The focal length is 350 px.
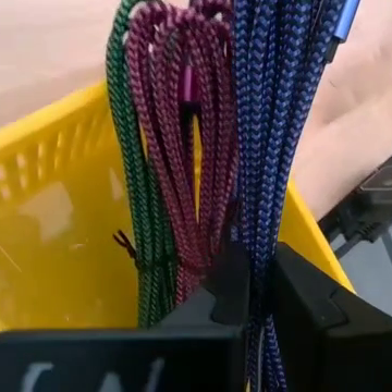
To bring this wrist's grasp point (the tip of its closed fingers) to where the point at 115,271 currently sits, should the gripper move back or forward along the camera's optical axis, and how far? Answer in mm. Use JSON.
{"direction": "forward", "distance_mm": 73}

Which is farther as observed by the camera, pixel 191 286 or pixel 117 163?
pixel 117 163

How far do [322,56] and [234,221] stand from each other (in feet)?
0.158

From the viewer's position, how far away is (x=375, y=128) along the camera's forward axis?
1.002ft

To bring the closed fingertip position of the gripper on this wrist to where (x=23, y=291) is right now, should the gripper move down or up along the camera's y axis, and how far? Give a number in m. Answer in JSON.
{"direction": "down", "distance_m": 0.022}

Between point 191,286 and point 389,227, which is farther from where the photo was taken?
point 389,227

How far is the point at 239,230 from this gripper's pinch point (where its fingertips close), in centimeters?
1.9

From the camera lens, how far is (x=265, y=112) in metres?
0.084

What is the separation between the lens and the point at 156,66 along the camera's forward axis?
9.7cm

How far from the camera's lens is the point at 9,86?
170mm

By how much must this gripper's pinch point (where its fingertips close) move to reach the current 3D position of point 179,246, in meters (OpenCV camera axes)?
(-0.025, -0.005, 0.000)

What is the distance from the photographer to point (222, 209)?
0.330 ft

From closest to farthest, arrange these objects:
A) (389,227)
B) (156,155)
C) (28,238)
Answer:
1. (156,155)
2. (28,238)
3. (389,227)

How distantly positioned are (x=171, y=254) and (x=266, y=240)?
0.037 meters

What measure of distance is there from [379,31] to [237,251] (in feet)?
1.088

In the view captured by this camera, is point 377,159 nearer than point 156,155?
No

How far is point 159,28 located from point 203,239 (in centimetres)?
6.0

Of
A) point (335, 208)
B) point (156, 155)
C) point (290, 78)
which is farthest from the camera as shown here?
point (335, 208)

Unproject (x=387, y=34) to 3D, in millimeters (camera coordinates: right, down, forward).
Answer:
(188, -160, 330)

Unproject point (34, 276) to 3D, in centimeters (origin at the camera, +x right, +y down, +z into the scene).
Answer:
(-7.2, 3.6, 16.3)

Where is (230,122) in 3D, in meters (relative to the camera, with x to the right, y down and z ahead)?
(0.009, -0.020, 0.095)

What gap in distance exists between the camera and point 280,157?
84mm

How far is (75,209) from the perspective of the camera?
17.4 centimetres

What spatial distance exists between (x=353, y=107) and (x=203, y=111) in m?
0.243

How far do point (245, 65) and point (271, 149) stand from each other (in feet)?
0.068

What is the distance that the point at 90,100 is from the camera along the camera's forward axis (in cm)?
11.0

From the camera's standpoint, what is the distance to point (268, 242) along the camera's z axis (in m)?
0.089
